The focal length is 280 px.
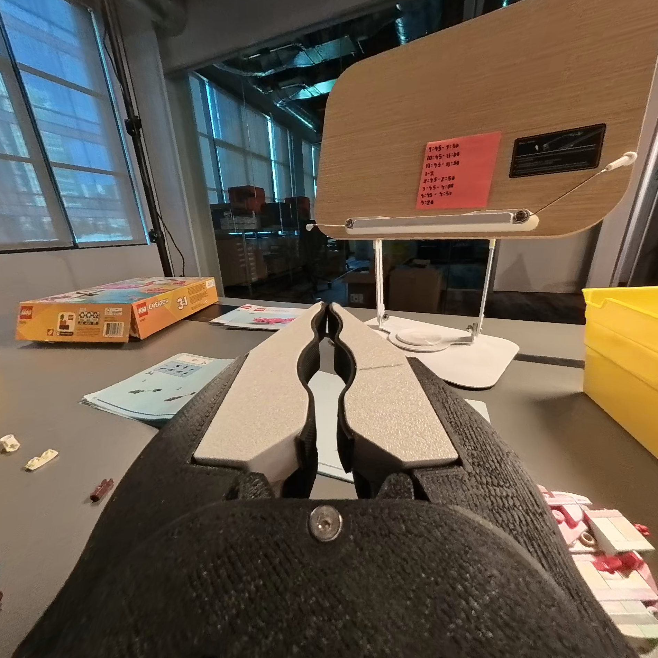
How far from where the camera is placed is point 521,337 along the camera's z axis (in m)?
0.412

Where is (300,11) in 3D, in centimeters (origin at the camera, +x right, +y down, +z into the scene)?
(-23.1, -258.3, 228.1)

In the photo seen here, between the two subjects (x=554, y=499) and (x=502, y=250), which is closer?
(x=554, y=499)

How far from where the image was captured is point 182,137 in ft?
10.207

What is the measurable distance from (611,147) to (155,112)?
3891mm

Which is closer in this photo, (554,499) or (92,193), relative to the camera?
(554,499)

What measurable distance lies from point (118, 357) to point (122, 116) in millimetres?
3757

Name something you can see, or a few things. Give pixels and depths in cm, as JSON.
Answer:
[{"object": "orange toy box", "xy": [115, 311], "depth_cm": 41.9}, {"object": "pink-and-white brick build", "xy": [607, 558], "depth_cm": 11.8}, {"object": "wooden book stand", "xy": [481, 141], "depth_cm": 30.4}, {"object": "grey table", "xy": [68, 411], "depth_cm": 27.3}, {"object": "yellow bin", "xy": [621, 357], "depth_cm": 21.8}]

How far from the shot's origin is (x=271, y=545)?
0.155 feet

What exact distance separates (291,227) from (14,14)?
310.1 cm

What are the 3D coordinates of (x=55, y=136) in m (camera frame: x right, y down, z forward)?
(-2.365, -1.663, 2.411)

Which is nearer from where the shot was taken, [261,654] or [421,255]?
[261,654]

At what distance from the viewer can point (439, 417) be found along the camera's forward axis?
7.5 centimetres

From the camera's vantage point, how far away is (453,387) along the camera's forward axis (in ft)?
0.961

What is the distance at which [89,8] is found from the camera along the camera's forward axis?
8.107 feet

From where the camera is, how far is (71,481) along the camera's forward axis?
19.5cm

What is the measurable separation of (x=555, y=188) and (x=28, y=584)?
0.473m

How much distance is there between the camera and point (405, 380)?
8.6cm
